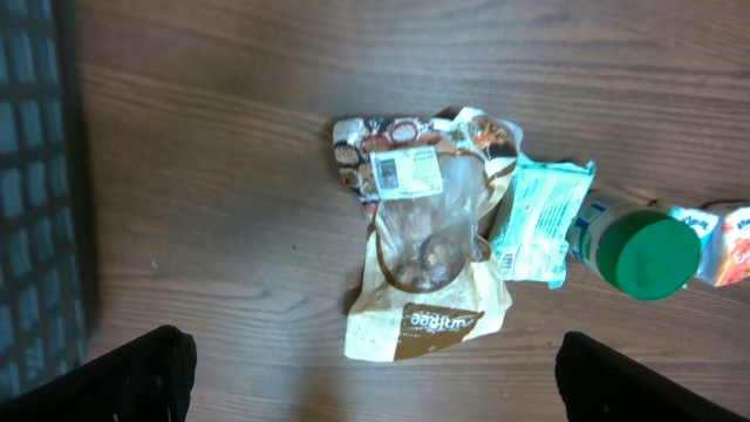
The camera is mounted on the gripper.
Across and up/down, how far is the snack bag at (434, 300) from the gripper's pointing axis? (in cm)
Right: 4.8 centimeters / down: 13.4 centimeters

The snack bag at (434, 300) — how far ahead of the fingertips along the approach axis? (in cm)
18.3 centimeters

